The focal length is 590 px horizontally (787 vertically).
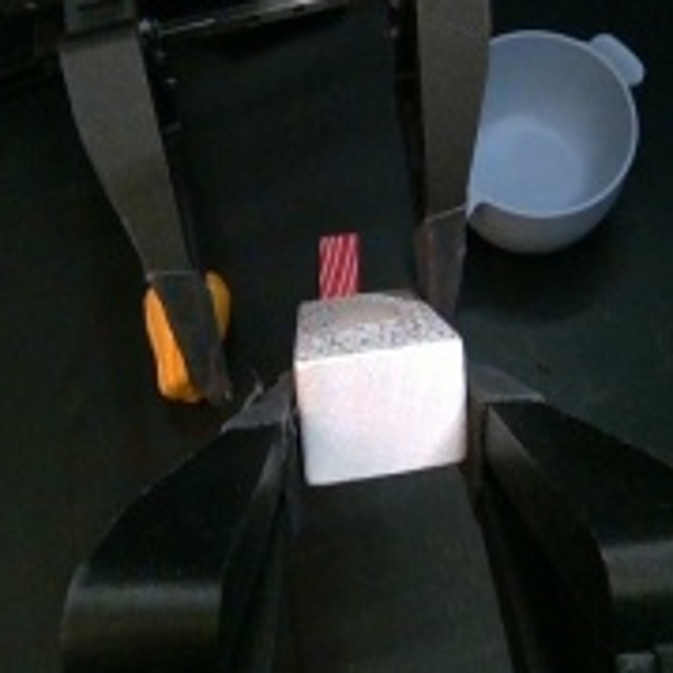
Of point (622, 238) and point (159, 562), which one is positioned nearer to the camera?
point (159, 562)

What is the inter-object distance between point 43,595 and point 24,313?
0.156 m

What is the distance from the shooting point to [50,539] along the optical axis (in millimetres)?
352

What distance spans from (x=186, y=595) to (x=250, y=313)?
318 mm

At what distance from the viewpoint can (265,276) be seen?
396 millimetres

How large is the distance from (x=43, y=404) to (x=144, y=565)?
0.354 m

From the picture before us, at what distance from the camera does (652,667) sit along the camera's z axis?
0.233 feet

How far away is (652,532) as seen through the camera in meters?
0.076

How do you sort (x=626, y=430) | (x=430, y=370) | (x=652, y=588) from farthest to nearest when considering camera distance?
1. (x=626, y=430)
2. (x=430, y=370)
3. (x=652, y=588)

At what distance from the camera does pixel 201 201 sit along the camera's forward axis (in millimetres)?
430

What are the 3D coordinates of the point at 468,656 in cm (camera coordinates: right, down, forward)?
(6.6, 11.9, 29.3)

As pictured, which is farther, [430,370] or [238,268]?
[238,268]

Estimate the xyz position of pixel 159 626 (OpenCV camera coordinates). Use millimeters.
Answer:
(-21, 26, 71)

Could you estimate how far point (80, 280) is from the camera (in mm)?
426

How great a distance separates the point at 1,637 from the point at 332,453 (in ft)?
0.983

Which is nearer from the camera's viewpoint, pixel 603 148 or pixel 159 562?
pixel 159 562

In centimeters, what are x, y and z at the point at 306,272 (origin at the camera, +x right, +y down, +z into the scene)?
(-2.0, -3.2, 39.2)

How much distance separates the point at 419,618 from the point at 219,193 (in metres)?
0.258

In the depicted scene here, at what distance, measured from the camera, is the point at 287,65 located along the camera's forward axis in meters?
0.473

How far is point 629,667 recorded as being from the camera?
0.072 meters

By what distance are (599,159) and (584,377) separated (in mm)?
112

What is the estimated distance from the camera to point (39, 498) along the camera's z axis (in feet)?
1.193

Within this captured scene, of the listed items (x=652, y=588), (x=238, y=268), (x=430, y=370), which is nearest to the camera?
(x=652, y=588)
